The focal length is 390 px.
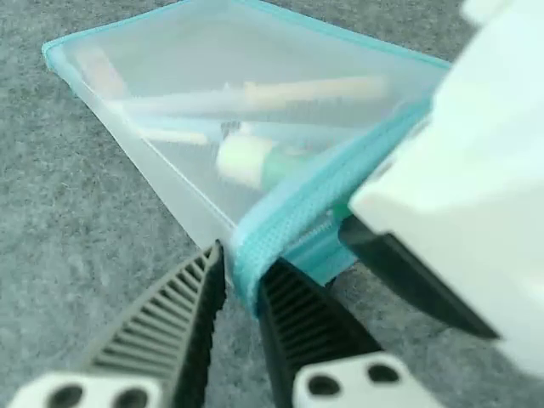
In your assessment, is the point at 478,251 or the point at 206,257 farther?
the point at 206,257

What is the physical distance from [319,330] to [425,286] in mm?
28

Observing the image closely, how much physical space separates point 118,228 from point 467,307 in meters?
0.152

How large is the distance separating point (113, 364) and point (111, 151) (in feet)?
0.470

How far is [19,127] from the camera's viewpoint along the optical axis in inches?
7.94

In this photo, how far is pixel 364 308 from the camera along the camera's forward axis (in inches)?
6.84

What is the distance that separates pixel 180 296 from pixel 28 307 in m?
0.108

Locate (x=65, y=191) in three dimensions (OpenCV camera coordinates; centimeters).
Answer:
(-9.6, -0.4, 18.7)

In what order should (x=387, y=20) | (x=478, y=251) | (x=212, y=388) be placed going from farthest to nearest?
(x=387, y=20) > (x=212, y=388) > (x=478, y=251)

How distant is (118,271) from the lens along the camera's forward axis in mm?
177

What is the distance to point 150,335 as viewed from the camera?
0.086 metres

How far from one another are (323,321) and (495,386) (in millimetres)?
134

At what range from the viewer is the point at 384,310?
0.574ft

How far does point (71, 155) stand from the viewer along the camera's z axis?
0.197 metres

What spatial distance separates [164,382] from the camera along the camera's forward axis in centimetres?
7.6

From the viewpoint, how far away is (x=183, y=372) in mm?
78

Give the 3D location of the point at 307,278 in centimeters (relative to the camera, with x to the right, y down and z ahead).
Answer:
(1.2, 2.2, 10.8)

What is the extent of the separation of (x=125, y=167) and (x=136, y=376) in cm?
14.0

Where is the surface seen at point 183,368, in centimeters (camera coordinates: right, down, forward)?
(-1.7, 3.4, 7.8)

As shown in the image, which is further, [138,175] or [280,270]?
[138,175]

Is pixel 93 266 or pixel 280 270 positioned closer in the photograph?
pixel 280 270

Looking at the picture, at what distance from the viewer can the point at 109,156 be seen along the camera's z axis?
19.9 centimetres

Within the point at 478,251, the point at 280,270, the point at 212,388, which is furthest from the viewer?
the point at 212,388
